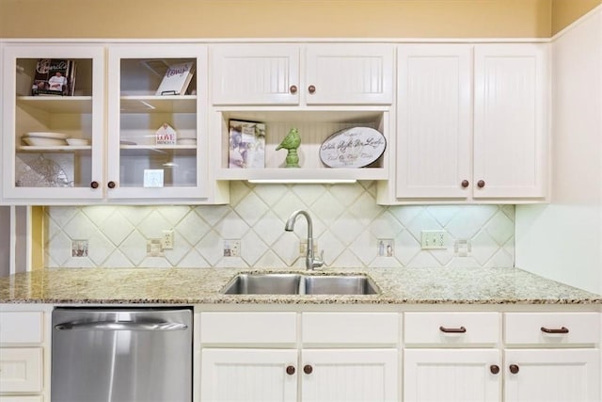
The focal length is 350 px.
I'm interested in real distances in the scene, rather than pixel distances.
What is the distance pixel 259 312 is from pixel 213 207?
0.83 meters

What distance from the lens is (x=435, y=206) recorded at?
6.84 ft

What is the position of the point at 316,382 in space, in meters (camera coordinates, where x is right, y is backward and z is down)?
(0.06, -1.46, 0.75)

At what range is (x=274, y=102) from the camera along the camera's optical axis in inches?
69.7

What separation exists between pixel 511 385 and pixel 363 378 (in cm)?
62

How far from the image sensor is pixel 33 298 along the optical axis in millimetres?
1479

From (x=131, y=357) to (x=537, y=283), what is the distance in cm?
188

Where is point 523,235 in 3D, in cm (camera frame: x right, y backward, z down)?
(126, -200, 20)

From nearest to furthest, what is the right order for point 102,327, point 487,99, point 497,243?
point 102,327 → point 487,99 → point 497,243

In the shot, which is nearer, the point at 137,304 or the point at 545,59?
the point at 137,304

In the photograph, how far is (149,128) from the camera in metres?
1.84

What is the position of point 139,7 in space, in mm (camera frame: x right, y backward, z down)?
(-840, -1836, -1009)

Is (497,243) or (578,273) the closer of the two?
(578,273)

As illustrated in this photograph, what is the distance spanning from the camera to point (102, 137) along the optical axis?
177 cm

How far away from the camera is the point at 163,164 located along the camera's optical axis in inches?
71.8

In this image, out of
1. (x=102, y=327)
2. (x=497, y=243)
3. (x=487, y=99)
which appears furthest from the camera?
(x=497, y=243)

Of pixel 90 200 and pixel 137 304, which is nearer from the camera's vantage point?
pixel 137 304

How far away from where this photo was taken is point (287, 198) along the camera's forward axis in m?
2.09

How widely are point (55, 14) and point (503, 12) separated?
233 centimetres

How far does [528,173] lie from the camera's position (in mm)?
1771

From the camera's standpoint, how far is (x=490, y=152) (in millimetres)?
1766

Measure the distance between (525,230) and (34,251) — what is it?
110 inches

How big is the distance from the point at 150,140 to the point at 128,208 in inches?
19.6
